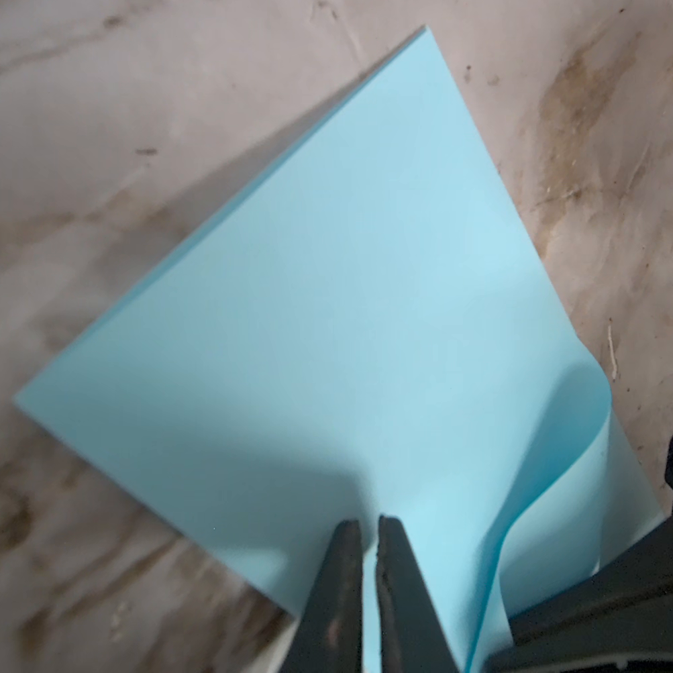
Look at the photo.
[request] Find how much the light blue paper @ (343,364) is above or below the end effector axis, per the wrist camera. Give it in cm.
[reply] up 3.4 cm
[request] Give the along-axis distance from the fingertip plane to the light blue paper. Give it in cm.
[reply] 1.5 cm
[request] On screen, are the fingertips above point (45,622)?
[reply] yes
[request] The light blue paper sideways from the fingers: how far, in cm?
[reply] left 0.4 cm
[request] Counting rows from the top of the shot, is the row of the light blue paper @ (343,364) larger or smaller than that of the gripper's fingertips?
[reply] smaller
